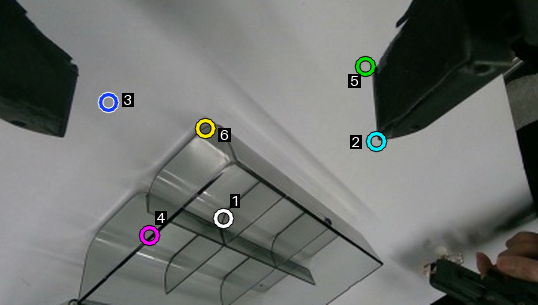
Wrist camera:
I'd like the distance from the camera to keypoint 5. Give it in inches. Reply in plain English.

Measured from the camera, keypoint 5 is 7.6 in away.

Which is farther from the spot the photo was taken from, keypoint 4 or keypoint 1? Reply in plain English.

Of keypoint 4 and keypoint 1, the camera is farther from keypoint 1.

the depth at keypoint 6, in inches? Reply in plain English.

The range from the camera to keypoint 6 is 6.9 in.

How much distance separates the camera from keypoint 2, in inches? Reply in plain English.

Measured from the camera, keypoint 2 is 9.2 in away.

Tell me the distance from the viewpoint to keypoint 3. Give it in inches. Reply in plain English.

The distance from the camera to keypoint 3 comes out to 6.0 in.

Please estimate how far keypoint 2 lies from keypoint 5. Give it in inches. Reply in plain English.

A straight line from keypoint 2 to keypoint 5 would be 2.5 in long.

